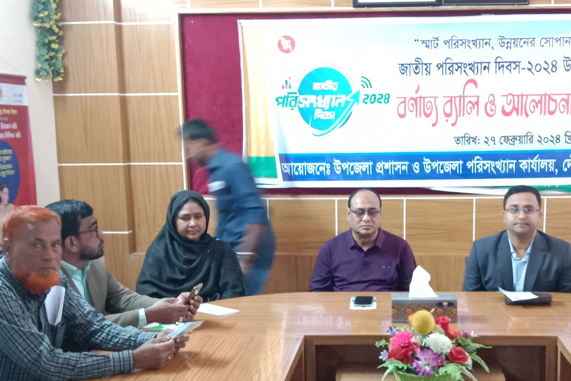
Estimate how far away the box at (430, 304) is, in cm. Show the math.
Opposite edges: (391, 307), (457, 307)
True size ≈ 24.7 cm
Apparent size = 457 - 391 = 66 px
Focal length ≈ 750 px
Distance from the camera = focal length · true size / apparent size = 750 · 24.7 / 66 = 280.7 cm
